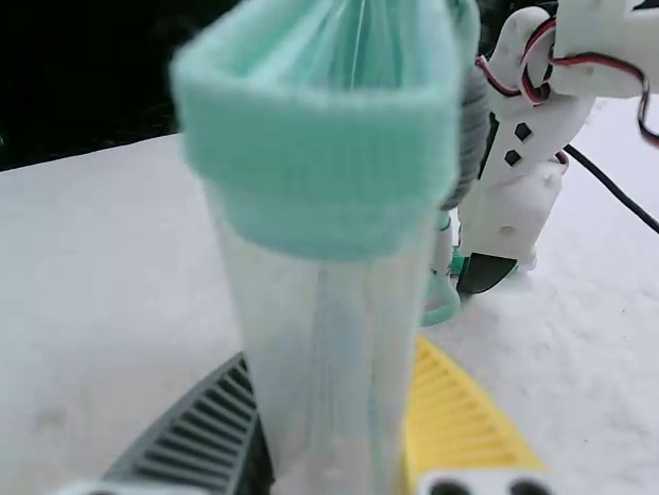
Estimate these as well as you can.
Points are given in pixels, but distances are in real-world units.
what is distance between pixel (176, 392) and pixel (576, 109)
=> 0.245 meters
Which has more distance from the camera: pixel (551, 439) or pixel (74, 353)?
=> Pixel (74, 353)
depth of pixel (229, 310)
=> 0.309 meters
